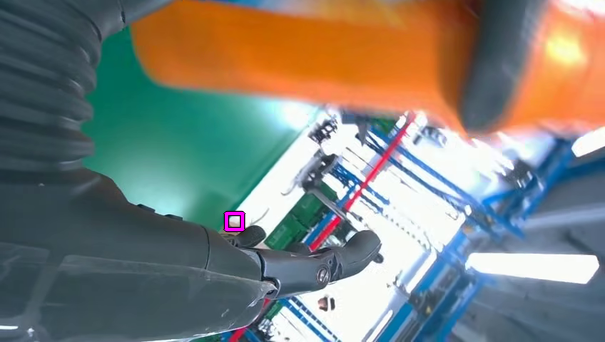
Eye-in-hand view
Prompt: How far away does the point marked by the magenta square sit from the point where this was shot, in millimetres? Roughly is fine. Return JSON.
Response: {"estimate_mm": 855}

